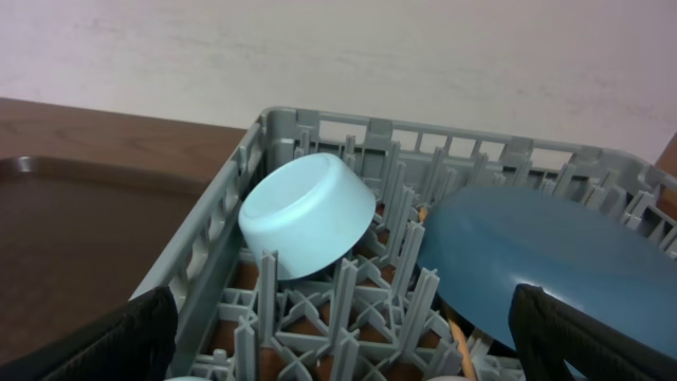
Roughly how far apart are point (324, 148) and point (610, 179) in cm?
37.8

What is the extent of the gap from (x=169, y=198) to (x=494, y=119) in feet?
1.690

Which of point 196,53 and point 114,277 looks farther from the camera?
point 196,53

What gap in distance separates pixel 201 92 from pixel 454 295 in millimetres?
528

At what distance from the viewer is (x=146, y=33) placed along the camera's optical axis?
21.52 inches

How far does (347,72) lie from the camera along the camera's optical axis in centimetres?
55.8

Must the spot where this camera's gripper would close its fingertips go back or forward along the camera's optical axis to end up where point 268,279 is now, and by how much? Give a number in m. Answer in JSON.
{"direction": "forward", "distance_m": 0.138}

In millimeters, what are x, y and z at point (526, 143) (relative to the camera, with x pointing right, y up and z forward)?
(248, 59, 444)

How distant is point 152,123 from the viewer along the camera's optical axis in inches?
23.09

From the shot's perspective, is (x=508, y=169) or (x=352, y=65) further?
(x=352, y=65)

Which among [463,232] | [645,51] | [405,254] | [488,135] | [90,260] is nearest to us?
[463,232]

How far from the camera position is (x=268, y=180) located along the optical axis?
301 millimetres

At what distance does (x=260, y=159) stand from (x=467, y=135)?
0.262 metres

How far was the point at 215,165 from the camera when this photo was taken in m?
0.486

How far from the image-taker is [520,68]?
537mm

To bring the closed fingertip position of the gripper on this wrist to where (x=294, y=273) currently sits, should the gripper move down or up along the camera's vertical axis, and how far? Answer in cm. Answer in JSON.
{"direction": "down", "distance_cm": 2.7}

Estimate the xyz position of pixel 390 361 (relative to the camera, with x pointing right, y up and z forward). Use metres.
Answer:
(0.040, -0.123, 0.244)

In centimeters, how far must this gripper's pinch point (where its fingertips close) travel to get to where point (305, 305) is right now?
19.3

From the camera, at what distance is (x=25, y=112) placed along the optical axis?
22.27 inches

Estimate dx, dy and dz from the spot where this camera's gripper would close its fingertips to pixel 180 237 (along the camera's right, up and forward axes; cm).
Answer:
(-9.5, 0.5, 11.6)

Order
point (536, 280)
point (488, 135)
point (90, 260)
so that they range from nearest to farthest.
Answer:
point (536, 280)
point (90, 260)
point (488, 135)

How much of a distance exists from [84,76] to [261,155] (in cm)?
42.5

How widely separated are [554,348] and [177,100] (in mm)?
645

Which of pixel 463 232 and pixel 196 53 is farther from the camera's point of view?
pixel 196 53

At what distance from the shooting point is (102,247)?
326mm

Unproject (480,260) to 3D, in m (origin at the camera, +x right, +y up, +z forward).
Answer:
(0.099, -0.049, 0.233)

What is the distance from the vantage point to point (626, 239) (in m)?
0.265
